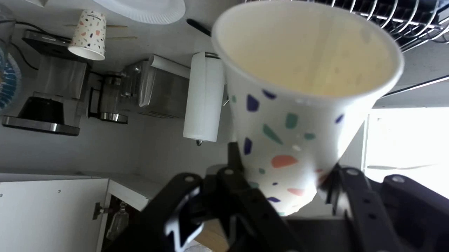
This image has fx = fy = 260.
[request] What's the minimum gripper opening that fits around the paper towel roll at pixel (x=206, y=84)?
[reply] Approximately 11.4 cm.
